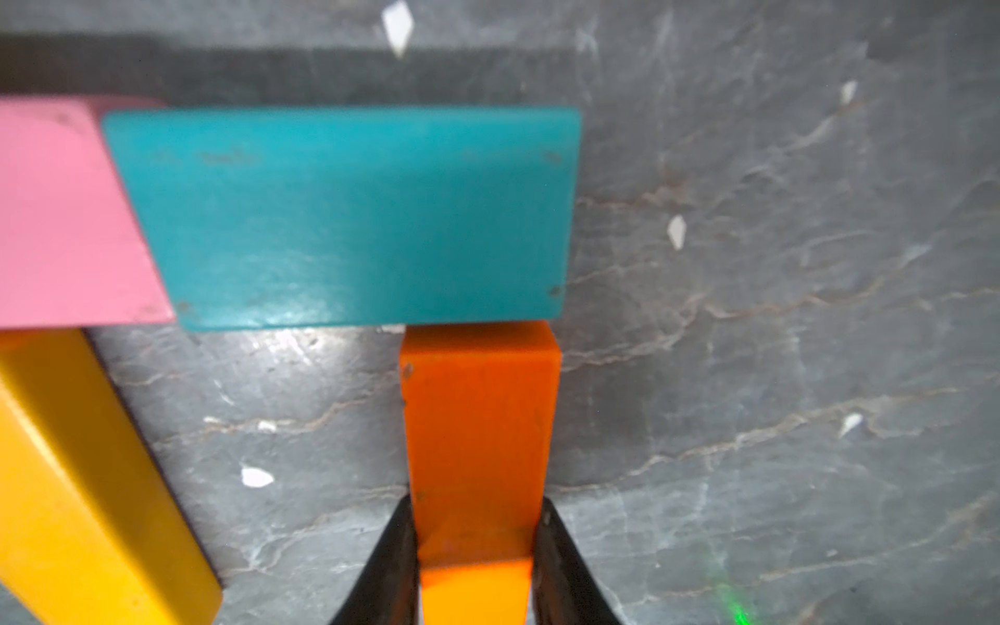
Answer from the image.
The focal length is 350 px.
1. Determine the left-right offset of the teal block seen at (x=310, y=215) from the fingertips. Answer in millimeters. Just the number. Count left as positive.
+25
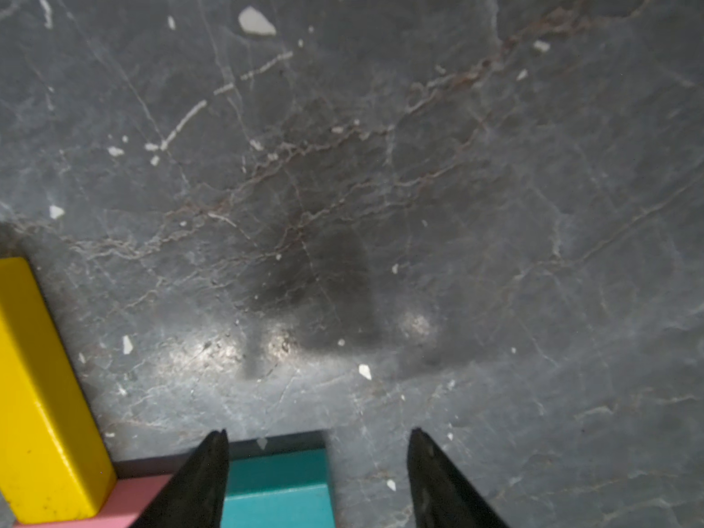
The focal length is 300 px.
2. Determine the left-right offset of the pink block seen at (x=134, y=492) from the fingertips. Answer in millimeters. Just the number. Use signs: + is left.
+76
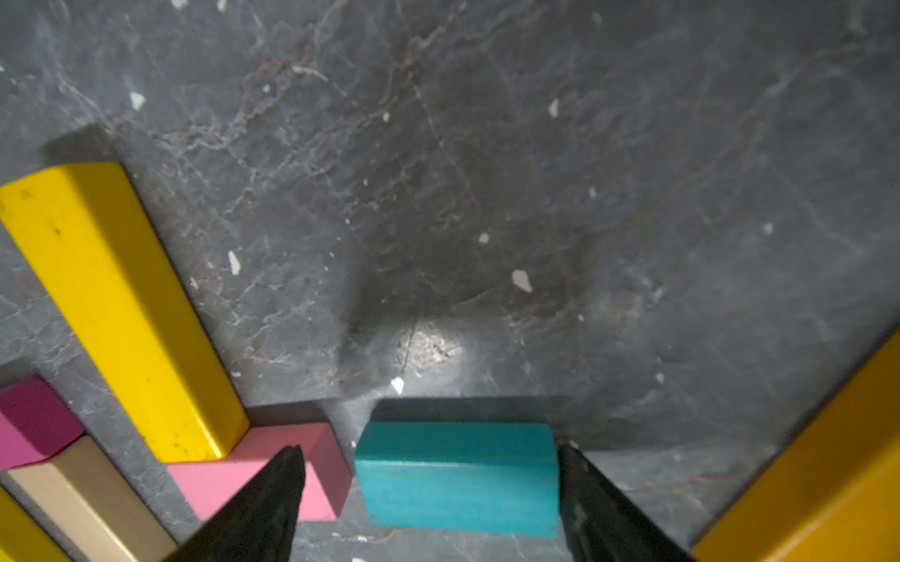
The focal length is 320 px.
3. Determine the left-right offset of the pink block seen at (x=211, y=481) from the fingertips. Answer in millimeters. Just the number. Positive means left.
+81
